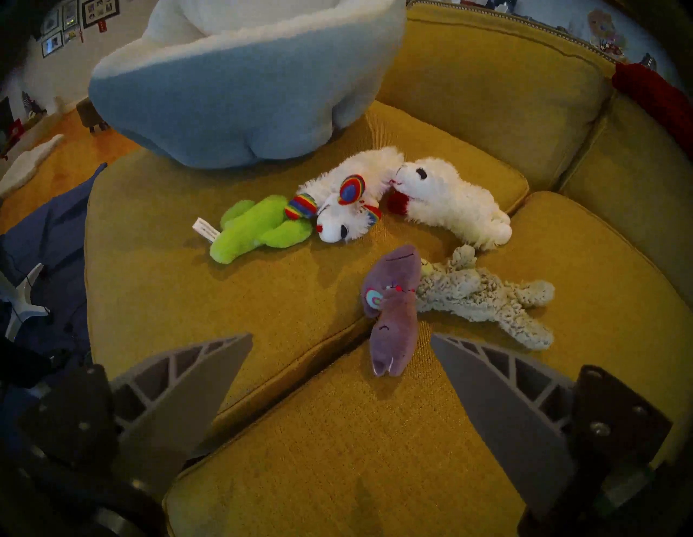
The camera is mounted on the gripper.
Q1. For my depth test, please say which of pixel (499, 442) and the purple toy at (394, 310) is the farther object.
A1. The purple toy at (394, 310)

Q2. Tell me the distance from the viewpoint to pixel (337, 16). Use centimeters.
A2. Approximately 23 cm

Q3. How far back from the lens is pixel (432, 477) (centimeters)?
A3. Approximately 16 cm

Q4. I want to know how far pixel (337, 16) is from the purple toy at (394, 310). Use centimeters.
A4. Approximately 30 cm

